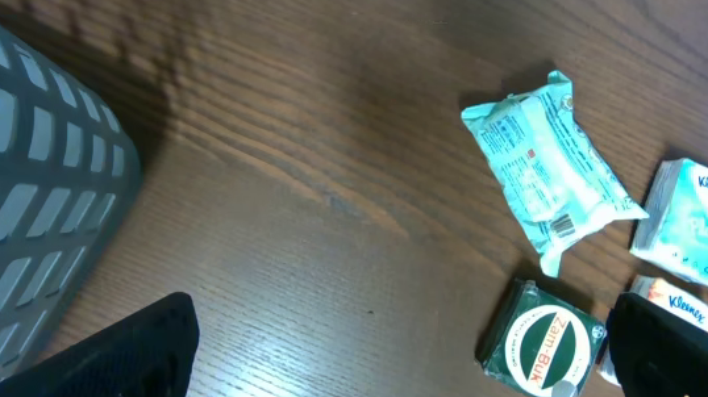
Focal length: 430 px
Picture this frame reflected across its horizontal center line. On which side of the printed barcode at x=561, y=225, right or left, does the Kleenex pack at x=695, y=199 land?
1: right
2: left
=> 1
If the printed barcode at x=561, y=225 tows the Kleenex pack at x=695, y=199 behind it, which way is the pair heading in the image, left or right?
1: right
2: left
=> 2
Poking the grey basket at x=58, y=172 so it moves away from the image's vertical centre line: left or right side?
1: right
2: left
=> 1
Where would you grab the grey basket at x=58, y=172, its right or left side, to pull it out toward the nearest side edge of the image?
1: left
2: right
=> 1
